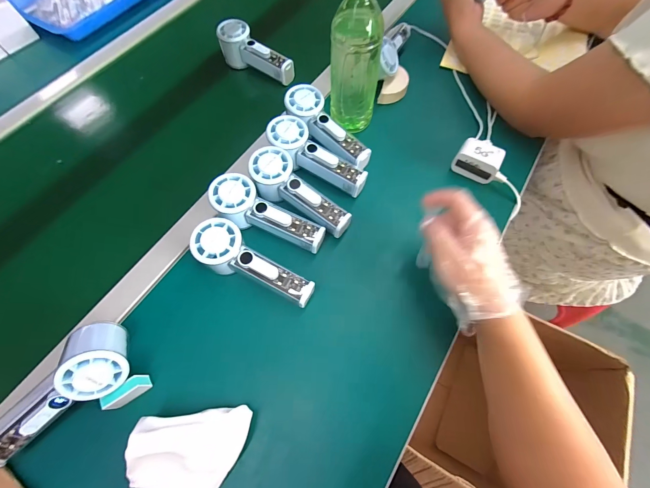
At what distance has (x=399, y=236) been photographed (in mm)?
407

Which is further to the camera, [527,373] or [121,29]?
[121,29]

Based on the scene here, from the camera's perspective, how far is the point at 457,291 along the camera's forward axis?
0.280 metres

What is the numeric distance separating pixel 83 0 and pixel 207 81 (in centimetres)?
32.4

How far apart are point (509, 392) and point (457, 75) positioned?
0.505 metres

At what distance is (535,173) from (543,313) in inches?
14.69

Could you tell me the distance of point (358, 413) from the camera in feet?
1.091

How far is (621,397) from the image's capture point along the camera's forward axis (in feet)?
1.910

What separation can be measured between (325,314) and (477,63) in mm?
484

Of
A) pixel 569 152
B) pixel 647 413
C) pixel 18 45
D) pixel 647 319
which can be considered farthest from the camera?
pixel 647 319

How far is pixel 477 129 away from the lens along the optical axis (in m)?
0.456

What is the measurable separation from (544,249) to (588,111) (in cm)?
28.4

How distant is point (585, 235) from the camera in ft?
1.597

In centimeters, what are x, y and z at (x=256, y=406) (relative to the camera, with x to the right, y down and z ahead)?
(-7.6, 17.9, 31.8)

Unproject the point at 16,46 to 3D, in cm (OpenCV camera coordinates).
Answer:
(-62.5, -40.0, 58.4)

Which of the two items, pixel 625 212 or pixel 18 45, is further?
pixel 18 45

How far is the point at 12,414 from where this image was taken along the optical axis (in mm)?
289

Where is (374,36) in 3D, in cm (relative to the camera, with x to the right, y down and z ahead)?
(6.0, -25.3, 35.2)

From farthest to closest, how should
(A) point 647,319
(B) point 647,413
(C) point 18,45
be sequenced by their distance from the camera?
(A) point 647,319, (B) point 647,413, (C) point 18,45

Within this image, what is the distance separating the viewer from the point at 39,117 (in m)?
0.506

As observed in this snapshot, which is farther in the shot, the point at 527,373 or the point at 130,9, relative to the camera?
the point at 130,9

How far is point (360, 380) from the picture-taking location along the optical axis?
35.0 cm

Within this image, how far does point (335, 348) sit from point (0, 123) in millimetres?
689
